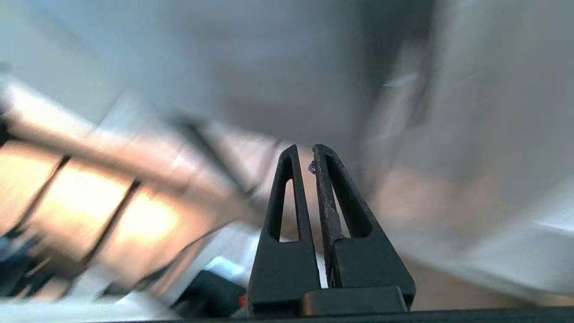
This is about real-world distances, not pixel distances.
Could you work out the distance between point (494, 299) and point (491, 267)? Answer: 13.6 centimeters
Check whether the distance from the camera to point (491, 267) exceeds 100 centimeters. (yes/no) Answer: no
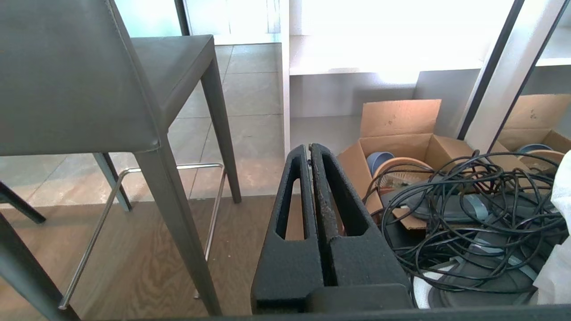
Could you work out the distance between point (316, 132) and point (262, 85)? Answer: 80.5 centimeters
Check whether the distance from the camera to point (17, 92) exceeds 50 centimeters. (yes/no) Answer: no
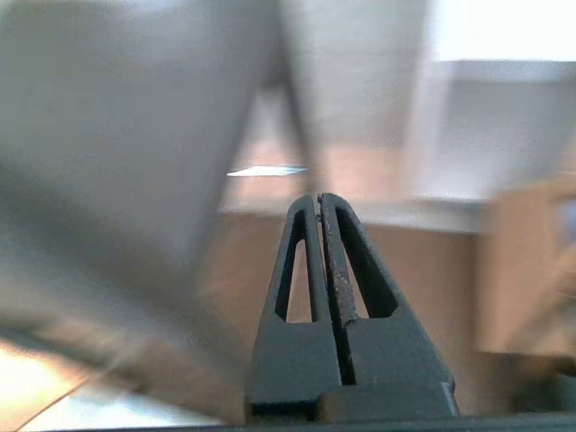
Could you work out the distance between point (155, 278) and point (249, 209)? Answer: 71.4 centimeters
Check whether the distance from the camera to point (477, 48) exceeds 20 centimeters. (yes/no) Answer: yes
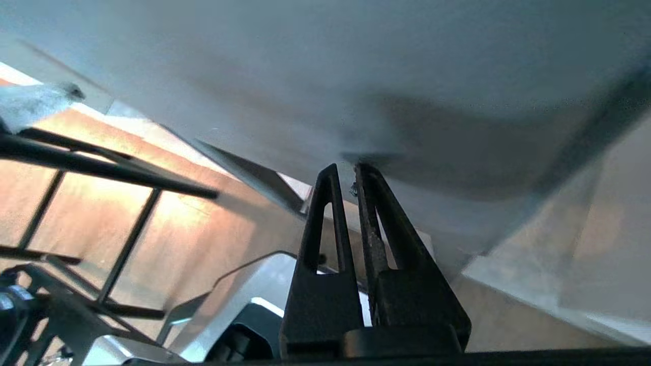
Could you work out the distance between point (263, 234) and point (138, 154)? Answer: 57.8 centimeters
Check whether the distance from the camera to point (138, 154) exceeds 210 centimeters. (yes/no) Answer: no
